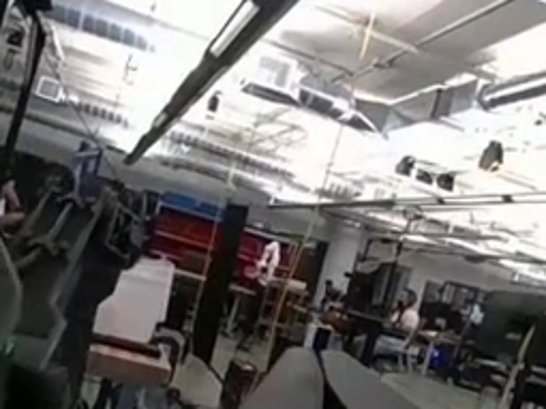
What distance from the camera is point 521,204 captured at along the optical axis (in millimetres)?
5649

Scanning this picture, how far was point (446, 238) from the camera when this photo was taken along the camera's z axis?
5.653m

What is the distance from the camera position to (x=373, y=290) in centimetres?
555.7

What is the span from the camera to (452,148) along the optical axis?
580.6 cm

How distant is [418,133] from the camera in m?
5.803

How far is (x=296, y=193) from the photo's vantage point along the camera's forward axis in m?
5.753

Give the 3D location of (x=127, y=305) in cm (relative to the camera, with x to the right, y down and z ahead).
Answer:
(-48.6, 33.6, 227.3)

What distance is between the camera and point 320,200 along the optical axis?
5.760 metres

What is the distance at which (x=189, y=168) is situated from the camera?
5698 millimetres

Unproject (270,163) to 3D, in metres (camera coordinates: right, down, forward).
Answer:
(-0.026, -0.322, 5.763)

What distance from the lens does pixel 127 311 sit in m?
2.270
